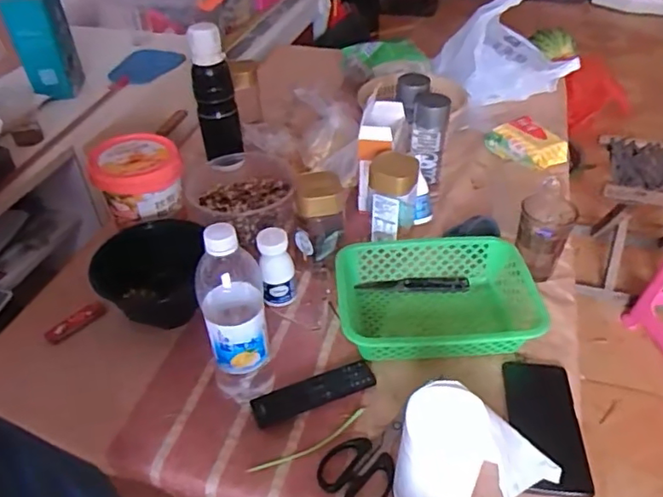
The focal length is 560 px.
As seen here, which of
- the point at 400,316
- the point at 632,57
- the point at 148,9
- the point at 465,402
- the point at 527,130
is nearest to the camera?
the point at 465,402

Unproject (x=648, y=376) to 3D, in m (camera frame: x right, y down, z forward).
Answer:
(0.667, 0.270, 1.173)

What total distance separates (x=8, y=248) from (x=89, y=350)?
1.052 ft

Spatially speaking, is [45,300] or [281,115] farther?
[281,115]

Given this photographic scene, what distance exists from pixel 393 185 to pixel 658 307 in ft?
2.848

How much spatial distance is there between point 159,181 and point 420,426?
0.503 m

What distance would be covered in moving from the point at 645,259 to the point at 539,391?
99.7cm

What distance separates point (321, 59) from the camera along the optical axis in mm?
1363

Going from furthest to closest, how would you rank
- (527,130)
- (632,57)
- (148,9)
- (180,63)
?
(632,57), (148,9), (180,63), (527,130)

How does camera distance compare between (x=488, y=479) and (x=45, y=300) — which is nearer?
(x=488, y=479)

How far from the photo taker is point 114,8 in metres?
1.312

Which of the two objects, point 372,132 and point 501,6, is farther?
point 501,6

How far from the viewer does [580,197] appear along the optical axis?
5.141 feet

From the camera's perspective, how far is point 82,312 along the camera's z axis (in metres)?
0.754

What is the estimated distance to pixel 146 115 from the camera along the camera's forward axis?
106.9 cm

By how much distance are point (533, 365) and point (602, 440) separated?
1.758 feet

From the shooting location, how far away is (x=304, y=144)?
99.7 cm

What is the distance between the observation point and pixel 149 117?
3.528 feet

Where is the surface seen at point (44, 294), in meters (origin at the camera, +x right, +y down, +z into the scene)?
(-0.400, 0.065, 0.776)

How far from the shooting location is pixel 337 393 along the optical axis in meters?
0.647

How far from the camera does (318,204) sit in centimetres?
74.2

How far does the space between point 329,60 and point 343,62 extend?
0.059m

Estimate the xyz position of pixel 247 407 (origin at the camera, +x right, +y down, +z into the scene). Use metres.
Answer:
(-0.098, 0.185, 0.647)
